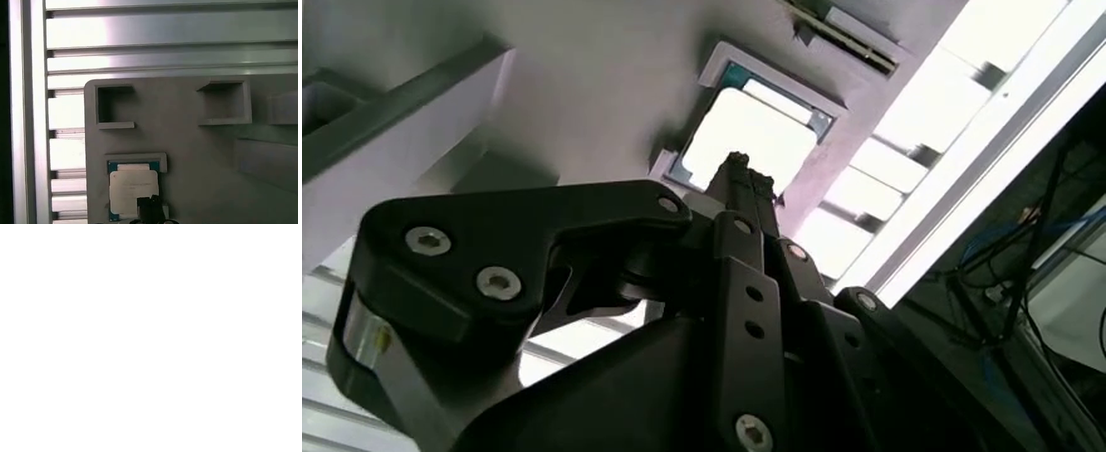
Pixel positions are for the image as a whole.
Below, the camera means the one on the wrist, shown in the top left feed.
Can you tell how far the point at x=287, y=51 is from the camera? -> 24.1 centimetres.
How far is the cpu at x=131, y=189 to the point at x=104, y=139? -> 5.3 centimetres.
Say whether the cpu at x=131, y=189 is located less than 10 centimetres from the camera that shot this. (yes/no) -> No.
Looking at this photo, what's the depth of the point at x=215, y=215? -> 22.1 centimetres.
